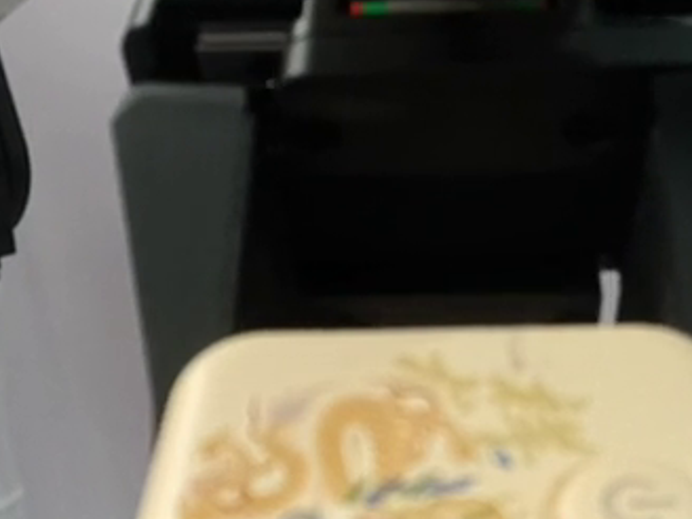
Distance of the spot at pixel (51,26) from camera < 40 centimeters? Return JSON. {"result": false}
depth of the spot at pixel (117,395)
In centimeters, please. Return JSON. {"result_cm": 66.7}
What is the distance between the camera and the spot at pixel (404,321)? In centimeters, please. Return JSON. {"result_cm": 17.2}
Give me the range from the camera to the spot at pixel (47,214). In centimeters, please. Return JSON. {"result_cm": 64.1}
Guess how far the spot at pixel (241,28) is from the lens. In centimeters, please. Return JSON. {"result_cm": 15.9}
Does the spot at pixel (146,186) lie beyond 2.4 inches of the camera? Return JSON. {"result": true}
